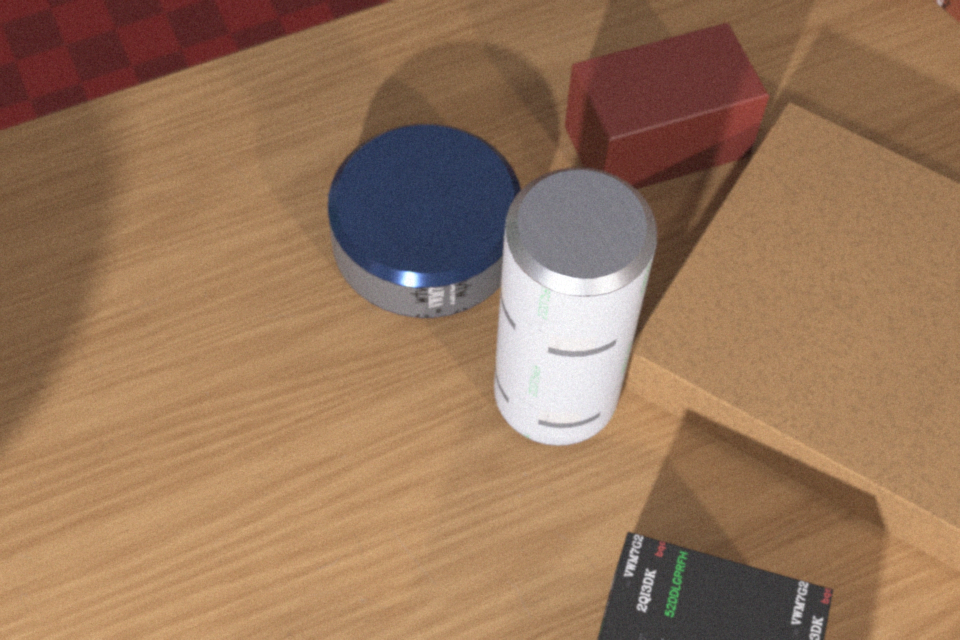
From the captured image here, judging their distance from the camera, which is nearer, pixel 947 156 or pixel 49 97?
pixel 947 156

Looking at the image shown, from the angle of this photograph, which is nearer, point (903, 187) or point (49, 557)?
point (49, 557)

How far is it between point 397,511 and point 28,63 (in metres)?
1.21

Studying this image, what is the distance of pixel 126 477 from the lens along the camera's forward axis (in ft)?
1.96

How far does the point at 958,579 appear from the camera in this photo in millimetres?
584

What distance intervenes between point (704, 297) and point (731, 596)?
0.14 metres

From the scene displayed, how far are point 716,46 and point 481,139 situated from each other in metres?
0.12

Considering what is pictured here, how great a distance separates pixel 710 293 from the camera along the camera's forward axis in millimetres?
608

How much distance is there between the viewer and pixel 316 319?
63.5 centimetres

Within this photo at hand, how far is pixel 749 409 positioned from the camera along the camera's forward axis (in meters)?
0.58

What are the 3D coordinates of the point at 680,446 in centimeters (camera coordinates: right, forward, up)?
(8.4, 60.9, -5.3)

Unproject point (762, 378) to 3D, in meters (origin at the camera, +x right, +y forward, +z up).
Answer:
(0.115, 0.589, -0.024)

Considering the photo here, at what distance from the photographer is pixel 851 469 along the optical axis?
0.57 metres

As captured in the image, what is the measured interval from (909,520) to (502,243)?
0.20m

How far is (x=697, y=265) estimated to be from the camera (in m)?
0.61

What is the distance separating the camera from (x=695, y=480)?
0.60 meters
